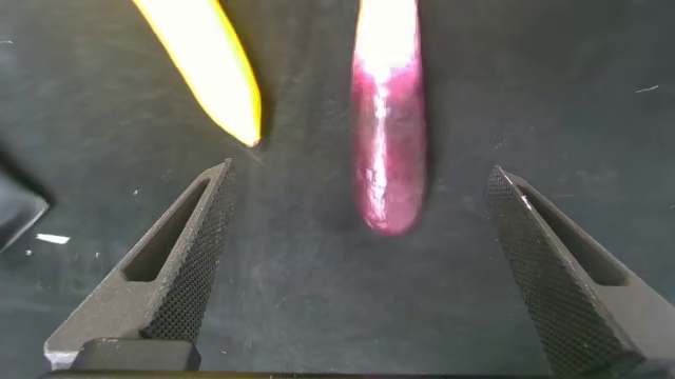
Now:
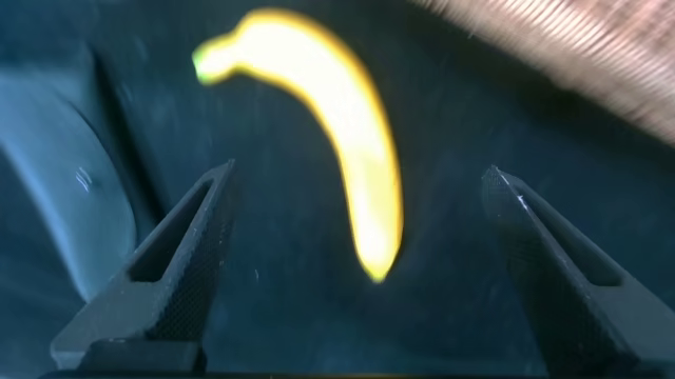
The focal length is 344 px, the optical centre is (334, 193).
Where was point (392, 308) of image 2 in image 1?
[291, 180]
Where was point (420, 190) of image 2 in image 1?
[255, 19]
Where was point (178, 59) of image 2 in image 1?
out of view
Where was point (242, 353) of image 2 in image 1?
hidden
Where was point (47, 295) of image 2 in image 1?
out of view
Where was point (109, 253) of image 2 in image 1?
out of view
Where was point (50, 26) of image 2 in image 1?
out of view
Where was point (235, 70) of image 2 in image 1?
out of view
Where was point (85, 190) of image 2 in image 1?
out of view
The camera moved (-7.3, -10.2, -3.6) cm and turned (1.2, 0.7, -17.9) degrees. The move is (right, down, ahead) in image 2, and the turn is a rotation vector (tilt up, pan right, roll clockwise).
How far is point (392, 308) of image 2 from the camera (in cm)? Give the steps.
Match in image 1: (291, 180)
Lens distortion: small
Without the rotation = (291, 180) rotated by (-1.2, -0.7, 17.9) degrees = (292, 174)
Parallax in y = 174 - 308 = -134 px
Pixels from centre = 174 - 193 = -19 px
Depth = (focal length * move down - pixels from centre * move ahead) / parallax = (344 * (-10.2) - (-19) * (-3.6)) / (-134) = (-3508.8 - 68.4) / (-134) = -3577.2 / (-134) = 26.7 cm
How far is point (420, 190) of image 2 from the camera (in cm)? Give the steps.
Match in image 1: (255, 19)
Lens distortion: small
Without the rotation = (255, 19) rotated by (-1.2, -0.7, 17.9) degrees = (307, 11)
Parallax in y = 11 - 190 = -179 px
Pixels from centre = 11 - 193 = -182 px
Depth = (focal length * move down - pixels from centre * move ahead) / parallax = (344 * (-10.2) - (-182) * (-3.6)) / (-179) = (-3508.8 - 655.2) / (-179) = -4164 / (-179) = 23.3 cm
